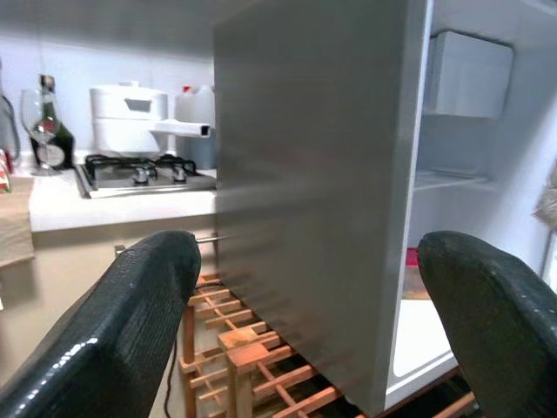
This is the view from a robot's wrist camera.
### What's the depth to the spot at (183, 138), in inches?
Around 39.3 inches.

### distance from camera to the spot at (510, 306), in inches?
2.6 inches from the camera.

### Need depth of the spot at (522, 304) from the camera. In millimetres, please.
Roughly 63 millimetres.

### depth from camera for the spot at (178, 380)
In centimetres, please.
Roughly 74.9 centimetres from the viewpoint.

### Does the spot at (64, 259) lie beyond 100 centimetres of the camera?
no

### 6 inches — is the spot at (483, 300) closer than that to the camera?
yes

